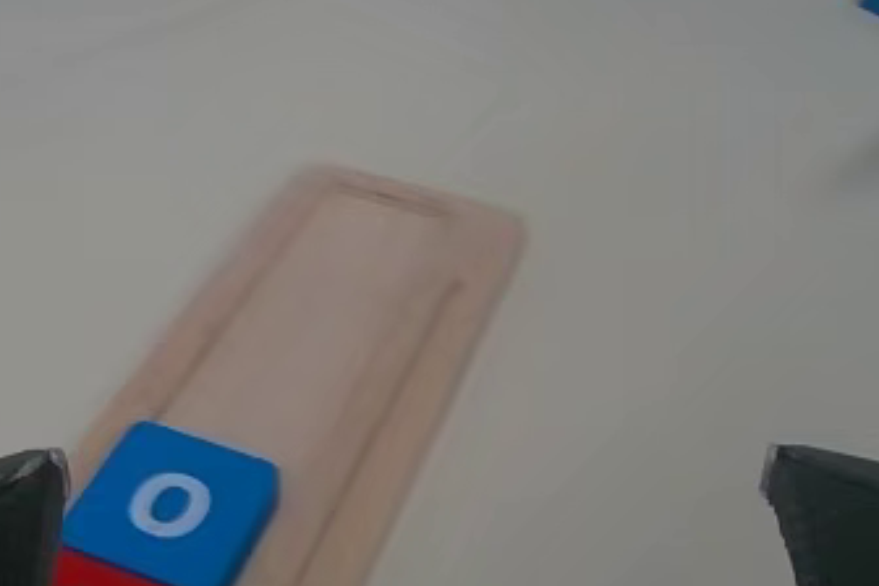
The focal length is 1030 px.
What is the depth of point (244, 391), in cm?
20.5
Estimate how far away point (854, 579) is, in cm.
8.9
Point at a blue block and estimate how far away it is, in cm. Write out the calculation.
Position in the image: (173, 508)
Edges: (100, 470), (253, 545)
Size in pixels = sqrt((253 - 100)^2 + (545 - 470)^2) = 170 px
Physical size: about 3.1 cm
Depth = focal length * physical size / size in pixels = 1030 * 3.1 / 170 = 18.8 cm
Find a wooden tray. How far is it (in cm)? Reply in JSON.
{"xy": [320, 357], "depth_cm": 21.3}
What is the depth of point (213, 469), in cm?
18.2
